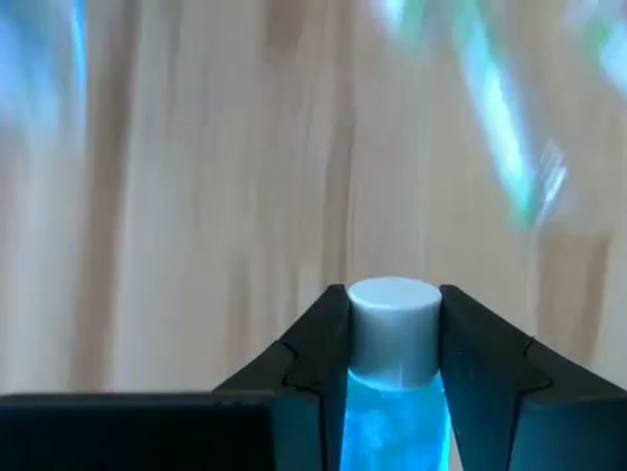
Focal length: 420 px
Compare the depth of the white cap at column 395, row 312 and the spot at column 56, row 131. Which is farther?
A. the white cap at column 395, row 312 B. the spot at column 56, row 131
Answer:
B. the spot at column 56, row 131
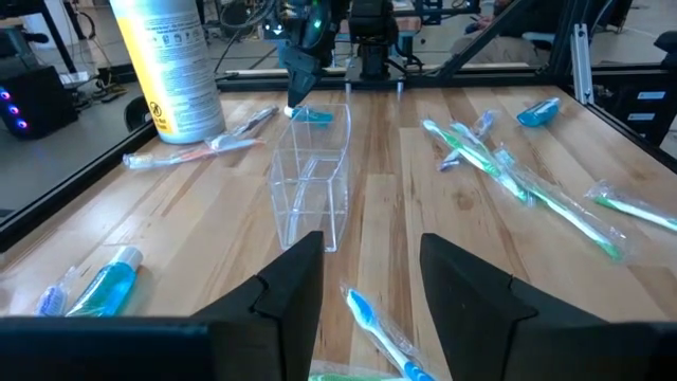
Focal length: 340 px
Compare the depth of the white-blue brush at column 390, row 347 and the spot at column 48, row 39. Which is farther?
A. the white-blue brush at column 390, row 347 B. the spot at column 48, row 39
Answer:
B. the spot at column 48, row 39
